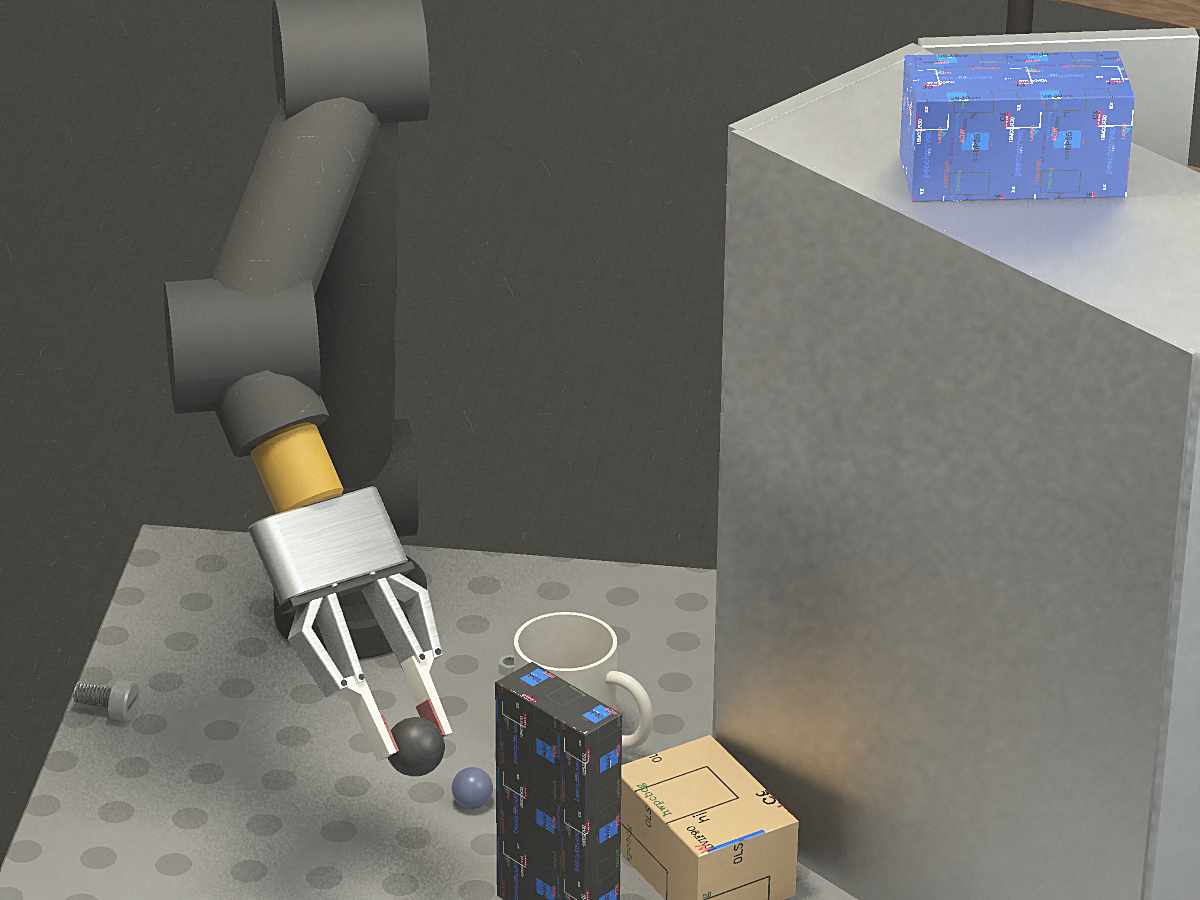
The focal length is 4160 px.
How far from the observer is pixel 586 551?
184.09 inches

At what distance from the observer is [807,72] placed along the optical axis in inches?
223.72

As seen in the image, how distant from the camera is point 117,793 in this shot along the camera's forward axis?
302.6 cm

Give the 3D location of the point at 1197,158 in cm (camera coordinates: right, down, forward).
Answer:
(78.7, -38.4, 547.9)

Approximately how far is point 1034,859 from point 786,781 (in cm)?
23.5

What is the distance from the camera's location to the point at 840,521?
2.786 m

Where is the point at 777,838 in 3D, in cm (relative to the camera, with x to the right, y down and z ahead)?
(12.3, 27.0, 289.1)

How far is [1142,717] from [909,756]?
0.235 m

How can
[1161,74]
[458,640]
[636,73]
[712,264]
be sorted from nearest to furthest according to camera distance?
[1161,74]
[458,640]
[712,264]
[636,73]

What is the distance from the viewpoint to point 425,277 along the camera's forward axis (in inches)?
204.65

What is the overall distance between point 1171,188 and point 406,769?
63.4 cm

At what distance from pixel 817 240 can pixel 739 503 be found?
0.241 meters

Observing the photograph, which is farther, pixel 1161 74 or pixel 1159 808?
pixel 1161 74

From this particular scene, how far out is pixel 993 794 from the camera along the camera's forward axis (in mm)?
2773

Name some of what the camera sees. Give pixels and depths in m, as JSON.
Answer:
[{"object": "box", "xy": [706, 827], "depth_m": 2.886}, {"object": "nut", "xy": [506, 665], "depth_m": 3.151}]

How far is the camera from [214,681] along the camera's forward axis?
314.6cm

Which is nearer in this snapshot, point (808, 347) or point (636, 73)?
point (808, 347)

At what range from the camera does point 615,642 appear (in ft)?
9.936
